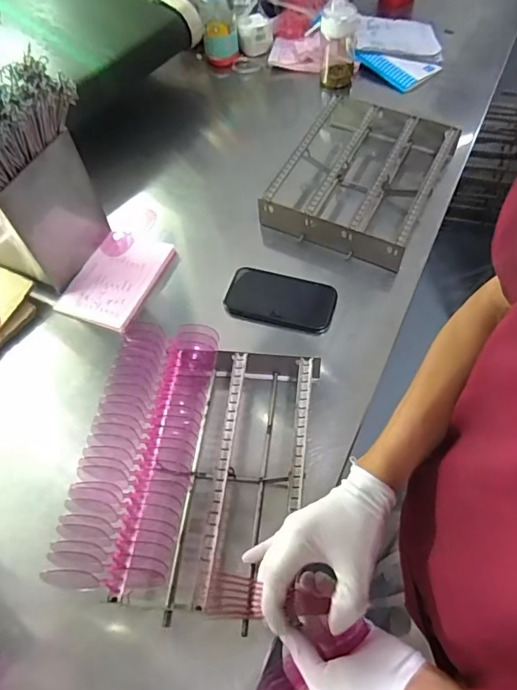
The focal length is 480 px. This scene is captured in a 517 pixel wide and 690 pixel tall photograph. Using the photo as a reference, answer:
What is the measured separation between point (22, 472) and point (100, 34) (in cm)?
80.9

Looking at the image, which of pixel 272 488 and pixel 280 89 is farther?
pixel 280 89

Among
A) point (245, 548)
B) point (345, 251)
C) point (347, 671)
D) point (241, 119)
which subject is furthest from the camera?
point (241, 119)

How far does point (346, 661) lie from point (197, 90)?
112.5cm

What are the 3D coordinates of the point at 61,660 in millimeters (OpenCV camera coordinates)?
(-215, 346, 529)

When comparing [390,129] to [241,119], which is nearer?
[390,129]

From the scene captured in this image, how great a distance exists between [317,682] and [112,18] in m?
1.105

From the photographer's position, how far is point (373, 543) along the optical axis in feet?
1.333

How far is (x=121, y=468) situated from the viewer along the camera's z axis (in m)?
0.535

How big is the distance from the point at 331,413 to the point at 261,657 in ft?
0.951

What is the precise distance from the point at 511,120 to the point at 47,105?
154.8 centimetres

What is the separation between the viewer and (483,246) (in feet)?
5.720

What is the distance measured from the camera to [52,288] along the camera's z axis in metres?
0.761

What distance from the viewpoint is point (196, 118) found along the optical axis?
1.058 m

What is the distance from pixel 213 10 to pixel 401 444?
1.086 meters

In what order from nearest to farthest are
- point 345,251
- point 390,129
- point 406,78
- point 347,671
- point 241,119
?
point 347,671 < point 345,251 < point 390,129 < point 406,78 < point 241,119

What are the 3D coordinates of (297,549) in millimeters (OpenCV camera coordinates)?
(34, 177, 409)

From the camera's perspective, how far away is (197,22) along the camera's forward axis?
0.989m

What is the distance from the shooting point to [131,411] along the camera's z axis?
0.561 m

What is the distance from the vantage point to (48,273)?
29.17 inches

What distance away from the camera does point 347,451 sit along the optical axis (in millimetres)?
611

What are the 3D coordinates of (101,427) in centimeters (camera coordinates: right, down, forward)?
(-17.5, 9.2, 54.1)

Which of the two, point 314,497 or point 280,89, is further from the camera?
point 280,89
